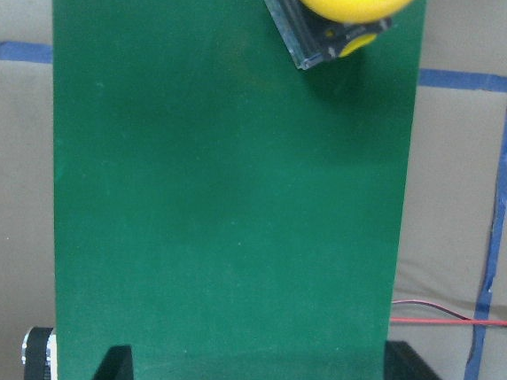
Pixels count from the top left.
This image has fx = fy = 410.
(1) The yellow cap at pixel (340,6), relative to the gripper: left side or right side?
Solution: right
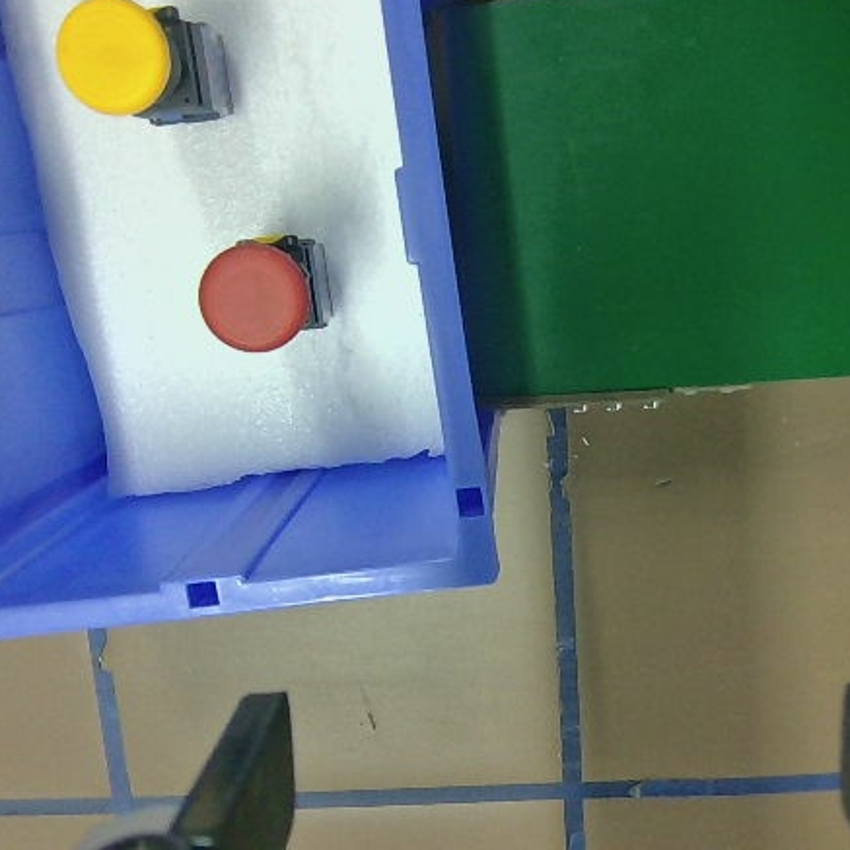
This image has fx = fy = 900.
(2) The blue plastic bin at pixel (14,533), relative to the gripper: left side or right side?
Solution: left
